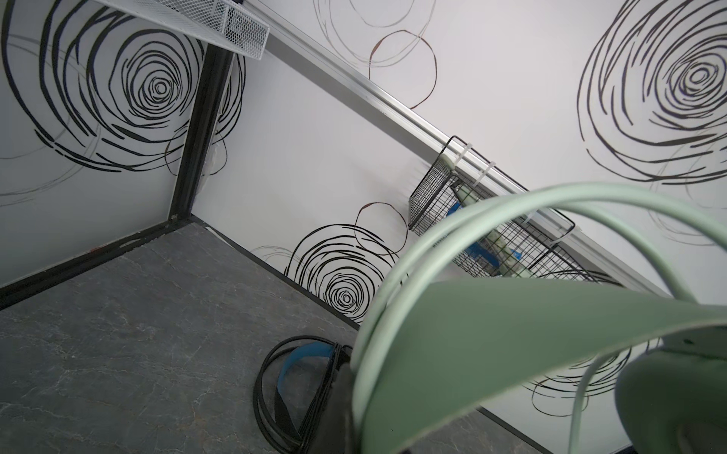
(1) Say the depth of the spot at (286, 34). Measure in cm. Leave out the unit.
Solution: 42.8
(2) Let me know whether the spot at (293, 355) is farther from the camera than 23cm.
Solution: Yes.
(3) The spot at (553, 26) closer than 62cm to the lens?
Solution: Yes.
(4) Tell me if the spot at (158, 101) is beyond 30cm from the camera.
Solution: Yes.
